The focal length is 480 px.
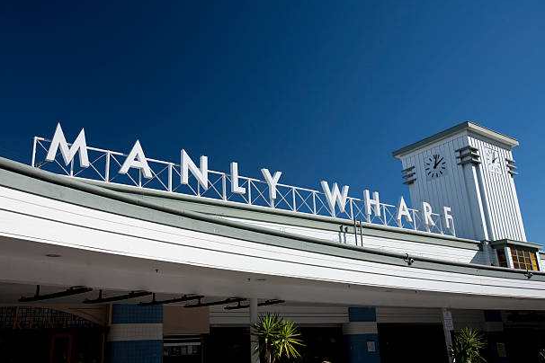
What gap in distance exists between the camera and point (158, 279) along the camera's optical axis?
12.5 metres

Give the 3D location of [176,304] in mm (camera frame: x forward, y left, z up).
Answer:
(18875, 3730, -4781)

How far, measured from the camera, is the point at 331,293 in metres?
16.9

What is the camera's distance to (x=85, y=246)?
900 centimetres

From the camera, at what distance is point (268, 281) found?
46.5ft

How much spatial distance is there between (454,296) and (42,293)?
643 inches

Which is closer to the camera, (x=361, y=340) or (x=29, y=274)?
(x=29, y=274)

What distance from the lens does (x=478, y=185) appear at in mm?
29727

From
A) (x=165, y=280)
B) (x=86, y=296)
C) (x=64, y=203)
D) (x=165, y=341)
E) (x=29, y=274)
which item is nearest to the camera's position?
(x=64, y=203)

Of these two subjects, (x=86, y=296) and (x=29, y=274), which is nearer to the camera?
(x=29, y=274)

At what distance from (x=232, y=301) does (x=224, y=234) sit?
5377mm

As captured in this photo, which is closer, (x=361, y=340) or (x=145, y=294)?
(x=145, y=294)

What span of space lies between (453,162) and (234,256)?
2263 cm

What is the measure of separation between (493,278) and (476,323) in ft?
37.0

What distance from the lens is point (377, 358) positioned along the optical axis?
24.4 m

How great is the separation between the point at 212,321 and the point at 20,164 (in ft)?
43.8

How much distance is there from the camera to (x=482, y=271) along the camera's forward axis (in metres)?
19.6

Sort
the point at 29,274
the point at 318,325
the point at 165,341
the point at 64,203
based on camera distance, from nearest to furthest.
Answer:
the point at 64,203
the point at 29,274
the point at 165,341
the point at 318,325

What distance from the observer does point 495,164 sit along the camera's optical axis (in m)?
31.2

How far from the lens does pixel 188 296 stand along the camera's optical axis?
15.9 metres

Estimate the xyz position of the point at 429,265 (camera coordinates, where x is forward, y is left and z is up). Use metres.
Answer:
(17.54, -5.68, -3.05)

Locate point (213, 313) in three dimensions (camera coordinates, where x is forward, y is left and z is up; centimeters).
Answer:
(2008, 244, -546)

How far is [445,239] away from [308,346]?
9.92 m
